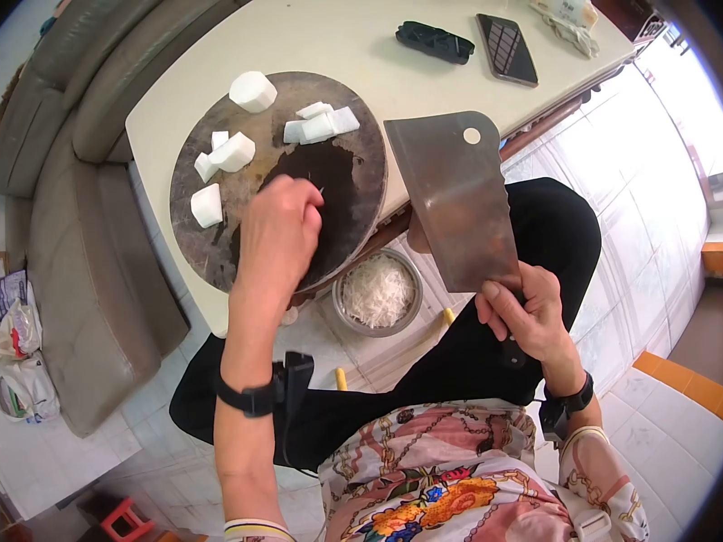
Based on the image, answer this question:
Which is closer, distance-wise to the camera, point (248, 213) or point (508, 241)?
point (508, 241)

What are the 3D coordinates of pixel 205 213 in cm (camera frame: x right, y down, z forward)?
(-19.2, -7.4, 30.2)

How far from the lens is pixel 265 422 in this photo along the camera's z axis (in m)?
0.243

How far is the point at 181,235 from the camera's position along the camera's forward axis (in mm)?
330

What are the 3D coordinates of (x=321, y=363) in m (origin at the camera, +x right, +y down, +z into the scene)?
(-0.122, 0.290, 0.833)

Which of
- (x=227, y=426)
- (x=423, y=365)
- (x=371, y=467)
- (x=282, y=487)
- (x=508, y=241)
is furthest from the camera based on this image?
(x=282, y=487)

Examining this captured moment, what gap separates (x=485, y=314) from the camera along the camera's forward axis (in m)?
0.248

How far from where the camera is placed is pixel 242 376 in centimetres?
21.8

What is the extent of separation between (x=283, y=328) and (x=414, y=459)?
654 mm

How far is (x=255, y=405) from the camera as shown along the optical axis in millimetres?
226

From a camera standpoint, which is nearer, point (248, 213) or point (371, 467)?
point (248, 213)

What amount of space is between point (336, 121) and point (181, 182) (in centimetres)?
24.1

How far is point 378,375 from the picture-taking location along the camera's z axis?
2.706 ft

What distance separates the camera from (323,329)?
82.6 cm

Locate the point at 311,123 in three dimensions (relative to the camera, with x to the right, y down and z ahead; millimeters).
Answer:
(-55, -171, 286)

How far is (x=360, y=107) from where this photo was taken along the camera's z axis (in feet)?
0.947

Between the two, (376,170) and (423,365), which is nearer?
(376,170)

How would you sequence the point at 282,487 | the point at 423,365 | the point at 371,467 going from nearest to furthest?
1. the point at 371,467
2. the point at 423,365
3. the point at 282,487

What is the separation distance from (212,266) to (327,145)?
0.208 meters

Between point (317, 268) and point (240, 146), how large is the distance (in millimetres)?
175

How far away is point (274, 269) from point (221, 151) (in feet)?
0.624

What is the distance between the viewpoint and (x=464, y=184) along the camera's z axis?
0.630ft

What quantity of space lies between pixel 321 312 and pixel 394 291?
0.238 m
